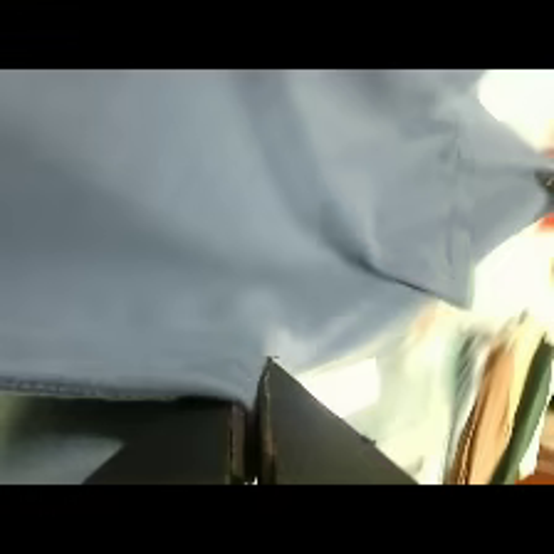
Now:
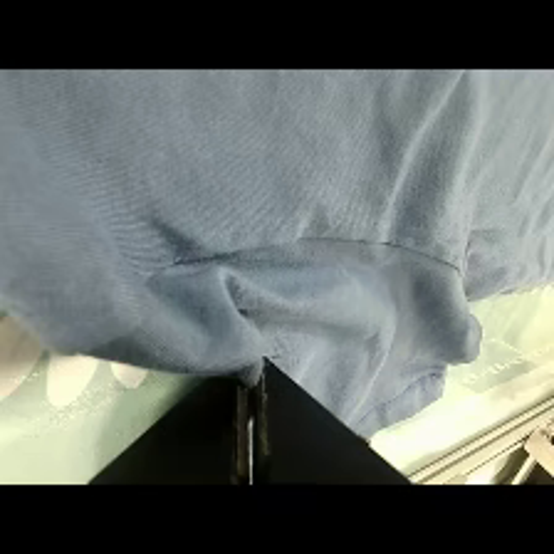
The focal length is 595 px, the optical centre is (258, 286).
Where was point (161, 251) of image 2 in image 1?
out of view
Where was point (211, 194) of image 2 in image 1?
out of view
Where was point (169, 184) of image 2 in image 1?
out of view
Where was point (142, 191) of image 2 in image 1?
out of view
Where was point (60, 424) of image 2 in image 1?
out of view
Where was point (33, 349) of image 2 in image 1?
out of view
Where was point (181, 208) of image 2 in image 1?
out of view
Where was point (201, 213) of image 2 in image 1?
out of view
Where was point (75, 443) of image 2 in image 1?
out of view
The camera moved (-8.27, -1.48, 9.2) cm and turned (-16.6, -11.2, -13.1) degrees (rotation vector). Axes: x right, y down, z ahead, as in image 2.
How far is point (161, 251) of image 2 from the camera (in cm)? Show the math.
Match in image 1: out of view, so can't triangulate
Depth by eye ≈ 13.9 cm
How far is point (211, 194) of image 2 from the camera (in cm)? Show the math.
Match in image 1: out of view, so can't triangulate
Depth by eye ≈ 14.2 cm
